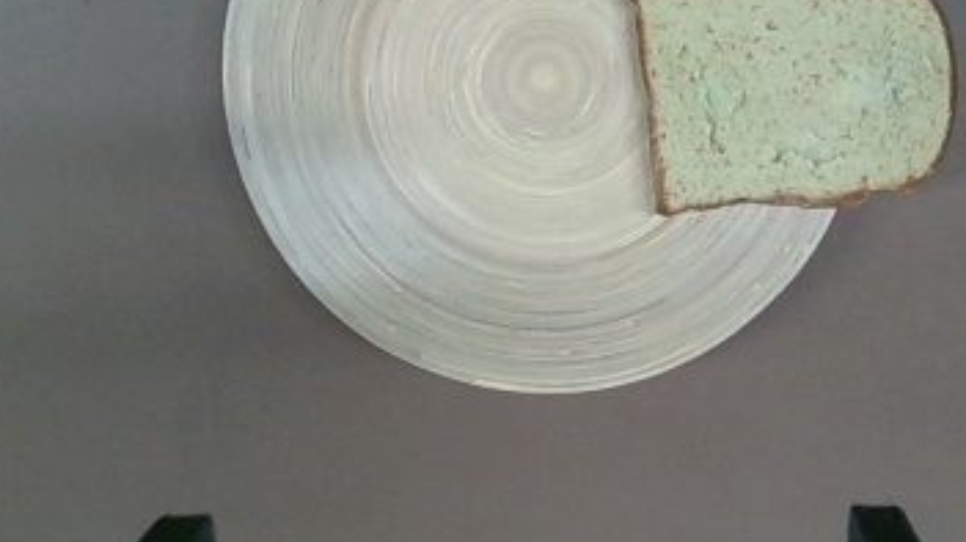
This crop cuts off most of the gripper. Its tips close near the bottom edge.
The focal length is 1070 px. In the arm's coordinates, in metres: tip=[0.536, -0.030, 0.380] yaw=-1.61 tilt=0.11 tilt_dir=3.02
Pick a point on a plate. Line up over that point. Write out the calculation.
Plate: pixel (433, 89)
Spot straight below the gripper: (592, 103)
Gap right in the picture ≈ -0.079 m
Gap up in the picture ≈ 0.008 m
Picture right, in the arm's axes = (cos(yaw), sin(yaw)) = (cos(-1.61), sin(-1.61)) = (-0.039, -0.999)
Picture up, in the arm's axes = (-sin(yaw), cos(yaw)) = (0.999, -0.039)
Move = gap right · picture right + gap up · picture up = -0.079 · (-0.039, -0.999) + 0.008 · (0.999, -0.039) = (0.011, 0.079) m
Target = tip + move = (0.536, -0.030) + (0.011, 0.079) = (0.547, 0.049) m
Length of the move = √(0.011² + 0.079²) = 0.080 m
Lined up before the move (within 0.02 m)? 0.080 ≥ 0.02, so no
